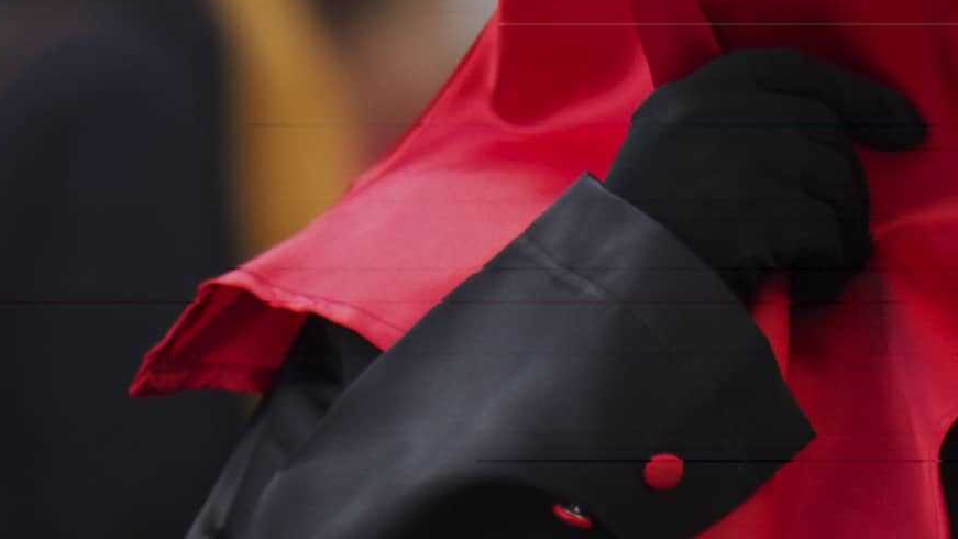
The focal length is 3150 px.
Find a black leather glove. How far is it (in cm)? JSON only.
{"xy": [764, 168], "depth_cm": 119.6}
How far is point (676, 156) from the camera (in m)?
1.20
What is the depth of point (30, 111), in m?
1.31
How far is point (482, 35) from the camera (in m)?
1.30
